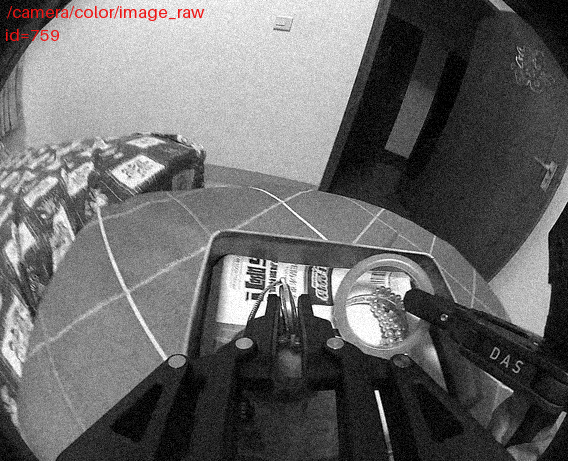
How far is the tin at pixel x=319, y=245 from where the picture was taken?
About 0.5 feet.

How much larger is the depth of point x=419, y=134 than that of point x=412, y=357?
About 7.4 feet.

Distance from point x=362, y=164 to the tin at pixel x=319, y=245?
About 8.0 feet.

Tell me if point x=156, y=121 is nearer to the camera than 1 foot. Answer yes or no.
No.

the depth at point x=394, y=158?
About 8.9 feet.

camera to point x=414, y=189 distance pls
About 5.2 feet.

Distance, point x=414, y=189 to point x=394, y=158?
About 4.8 feet.

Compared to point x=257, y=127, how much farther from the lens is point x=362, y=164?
About 3.8 feet.

